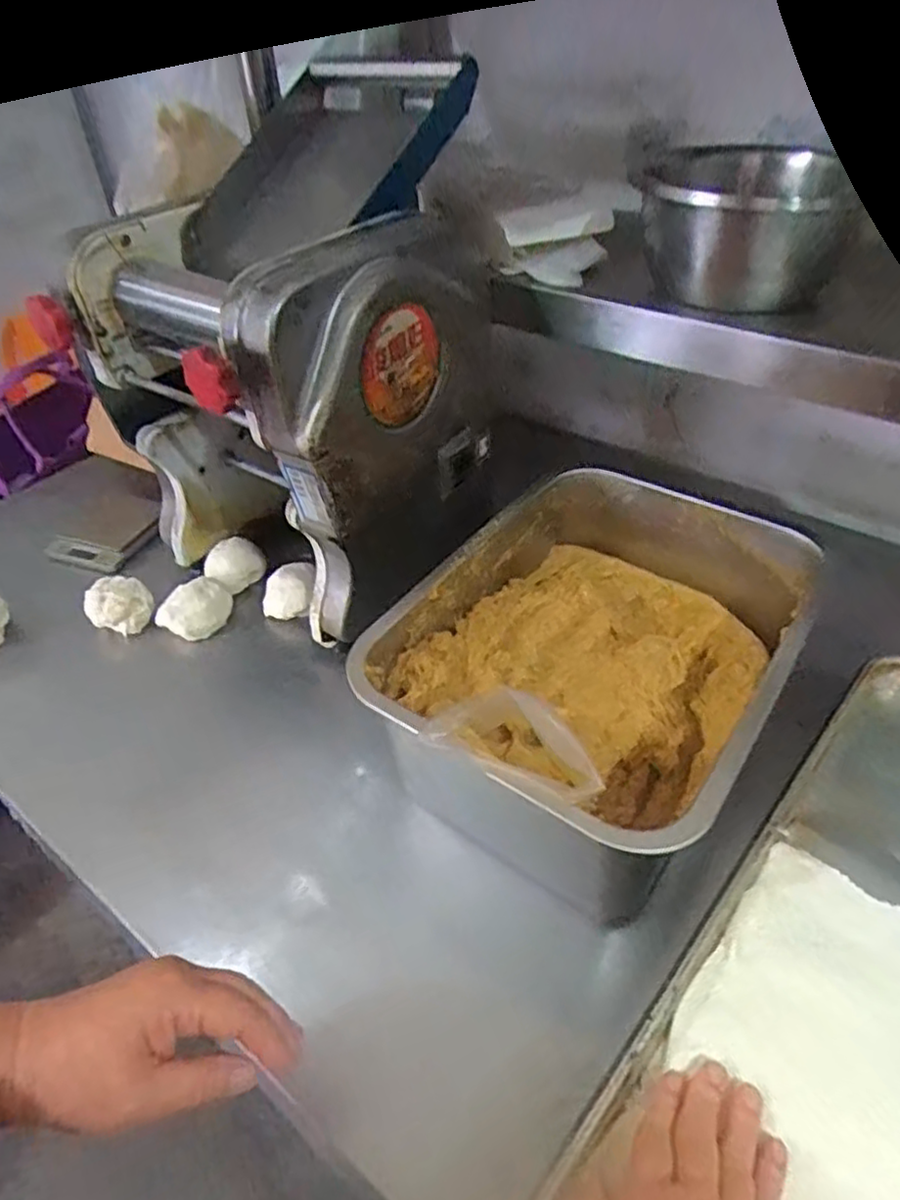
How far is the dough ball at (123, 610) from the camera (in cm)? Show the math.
Opposite edges: (83, 606), (155, 606)
Physical span ≈ 7.8 cm
Span in pixels = 155 - 83 = 72 px
Focal length ≈ 710 px
Depth = focal length · physical span / span in pixels = 710 · 7.8 / 72 = 76.9 cm
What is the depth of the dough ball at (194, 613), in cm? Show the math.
Opposite edges: (169, 594), (226, 624)
Physical span ≈ 6.9 cm
Span in pixels = √((226 - 169)² + (624 - 594)²) = 64 px
Depth = focal length · physical span / span in pixels = 710 · 6.9 / 64 = 76.5 cm
